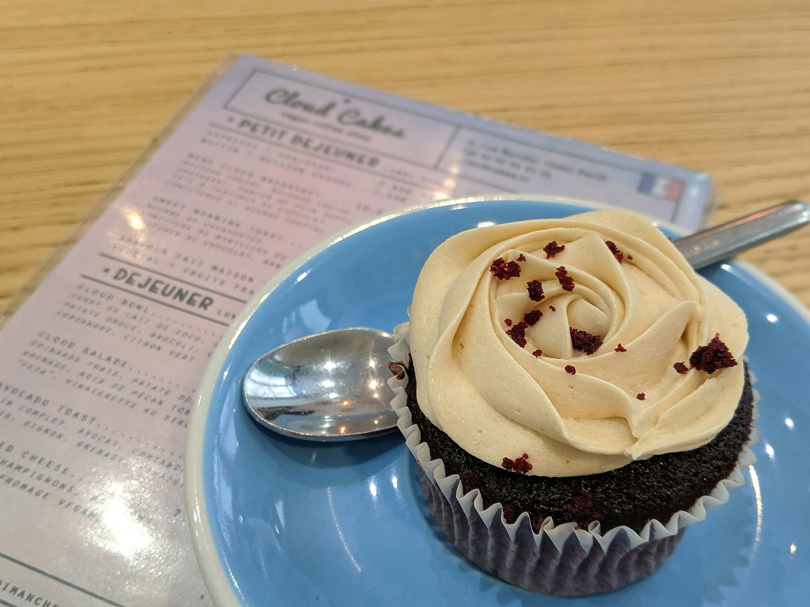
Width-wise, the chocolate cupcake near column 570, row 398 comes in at 72 millimetres.
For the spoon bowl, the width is 33 millimetres.
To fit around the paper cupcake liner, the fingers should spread 62 millimetres.
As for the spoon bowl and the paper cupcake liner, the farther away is the spoon bowl.
